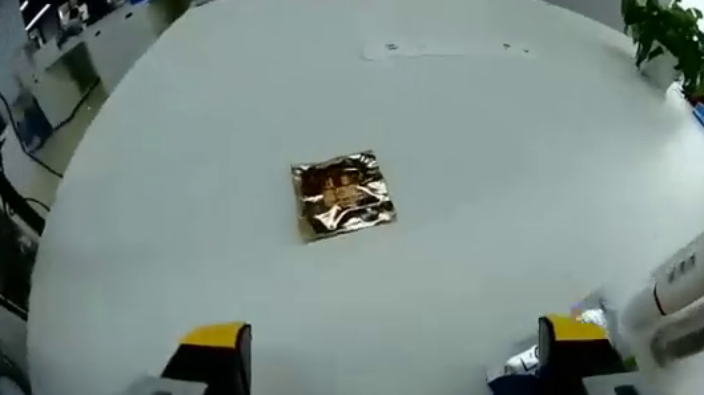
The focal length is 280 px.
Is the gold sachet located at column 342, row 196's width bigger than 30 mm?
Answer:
Yes.
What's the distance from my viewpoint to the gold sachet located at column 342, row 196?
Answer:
19.2 cm.
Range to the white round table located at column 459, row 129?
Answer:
24.3 cm.
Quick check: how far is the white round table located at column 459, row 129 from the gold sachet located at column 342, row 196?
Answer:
12.4 cm.
